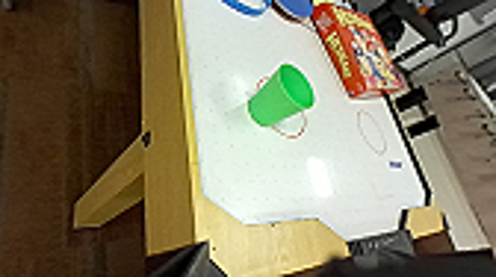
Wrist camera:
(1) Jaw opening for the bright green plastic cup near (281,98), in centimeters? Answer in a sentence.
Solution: I'd put it at 5.7 cm.
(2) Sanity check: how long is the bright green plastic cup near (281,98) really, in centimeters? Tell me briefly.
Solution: Looks like 10.9 cm.
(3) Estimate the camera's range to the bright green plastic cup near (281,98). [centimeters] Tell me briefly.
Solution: 39.0 cm or so.
